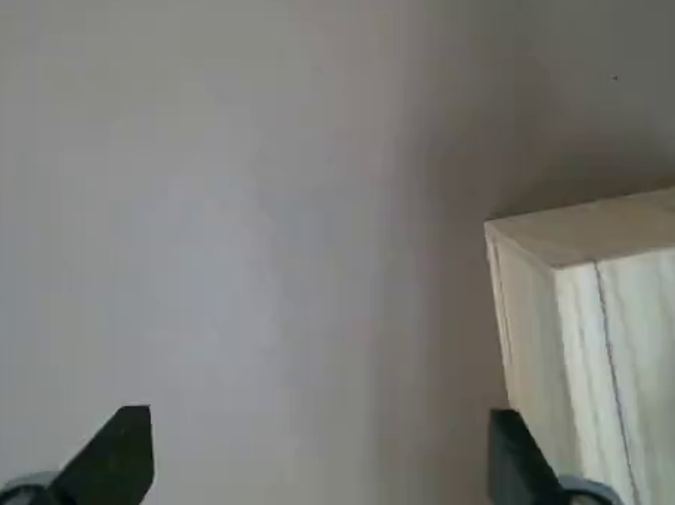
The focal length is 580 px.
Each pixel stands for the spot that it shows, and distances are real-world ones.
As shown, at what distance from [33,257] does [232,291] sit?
0.206 m

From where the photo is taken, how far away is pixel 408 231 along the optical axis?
57.5cm

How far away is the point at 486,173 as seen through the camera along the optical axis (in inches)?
22.11

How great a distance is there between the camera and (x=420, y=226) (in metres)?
0.574

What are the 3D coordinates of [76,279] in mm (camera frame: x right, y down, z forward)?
(-268, 28, 594)

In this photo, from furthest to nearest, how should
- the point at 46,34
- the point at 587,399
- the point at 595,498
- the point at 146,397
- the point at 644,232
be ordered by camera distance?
the point at 146,397, the point at 46,34, the point at 644,232, the point at 587,399, the point at 595,498

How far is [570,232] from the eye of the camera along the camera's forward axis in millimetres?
459

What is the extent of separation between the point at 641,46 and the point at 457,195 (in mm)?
227

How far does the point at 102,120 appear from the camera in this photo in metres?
0.562

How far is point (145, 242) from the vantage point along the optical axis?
23.02 inches

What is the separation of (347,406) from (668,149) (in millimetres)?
417

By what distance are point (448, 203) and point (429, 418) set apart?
230mm

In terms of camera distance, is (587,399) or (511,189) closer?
(587,399)

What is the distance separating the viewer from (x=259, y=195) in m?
0.572

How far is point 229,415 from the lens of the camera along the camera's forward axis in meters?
0.618

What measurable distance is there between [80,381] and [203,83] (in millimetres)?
337

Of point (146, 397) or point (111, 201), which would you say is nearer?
point (111, 201)

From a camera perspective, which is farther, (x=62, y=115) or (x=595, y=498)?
(x=62, y=115)

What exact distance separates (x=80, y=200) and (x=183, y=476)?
0.314 m

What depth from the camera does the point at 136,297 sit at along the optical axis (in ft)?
1.955

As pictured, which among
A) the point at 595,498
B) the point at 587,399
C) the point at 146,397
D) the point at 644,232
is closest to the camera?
the point at 595,498

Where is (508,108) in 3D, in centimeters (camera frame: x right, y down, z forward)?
(16.7, -14.1, 54.9)

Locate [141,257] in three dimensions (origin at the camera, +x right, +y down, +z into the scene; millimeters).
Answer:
(-199, 5, 588)
